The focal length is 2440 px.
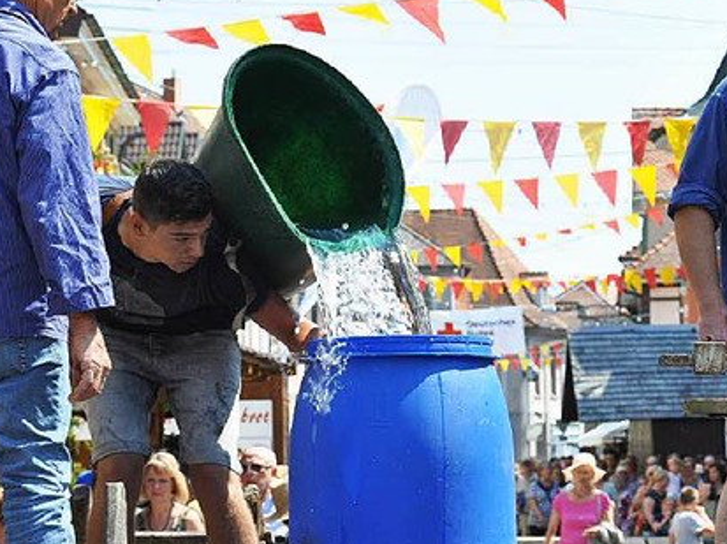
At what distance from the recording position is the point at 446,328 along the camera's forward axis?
49.9 m

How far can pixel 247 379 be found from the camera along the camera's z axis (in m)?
32.7

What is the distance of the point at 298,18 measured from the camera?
18284 mm

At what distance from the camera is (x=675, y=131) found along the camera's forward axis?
67.3ft

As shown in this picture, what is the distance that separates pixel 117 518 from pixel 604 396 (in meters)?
49.1

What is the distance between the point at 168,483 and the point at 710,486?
24.8 meters

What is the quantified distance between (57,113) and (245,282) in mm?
1286

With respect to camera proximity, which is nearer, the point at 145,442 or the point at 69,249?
the point at 69,249

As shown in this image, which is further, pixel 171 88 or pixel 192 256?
pixel 171 88

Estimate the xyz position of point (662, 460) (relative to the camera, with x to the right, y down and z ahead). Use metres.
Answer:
(6.52, 4.10, 53.05)

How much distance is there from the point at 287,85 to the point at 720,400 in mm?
2563

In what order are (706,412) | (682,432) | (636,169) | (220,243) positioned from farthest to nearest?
1. (682,432)
2. (636,169)
3. (220,243)
4. (706,412)

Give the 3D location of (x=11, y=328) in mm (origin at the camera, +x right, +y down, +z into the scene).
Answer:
(-859, 138, 5965)

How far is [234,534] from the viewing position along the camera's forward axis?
722cm

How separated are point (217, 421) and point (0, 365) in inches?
54.5

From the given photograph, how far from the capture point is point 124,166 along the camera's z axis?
1237 inches

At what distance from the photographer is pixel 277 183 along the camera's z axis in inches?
312

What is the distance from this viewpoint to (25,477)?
5.96 m

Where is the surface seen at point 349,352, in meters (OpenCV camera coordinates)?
(-0.04, 0.21, 6.42)

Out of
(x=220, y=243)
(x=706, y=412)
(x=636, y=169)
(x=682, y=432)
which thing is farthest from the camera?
(x=682, y=432)

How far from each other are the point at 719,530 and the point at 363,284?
1423 mm

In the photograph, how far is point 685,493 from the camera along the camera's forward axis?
976 inches

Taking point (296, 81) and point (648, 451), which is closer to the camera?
point (296, 81)
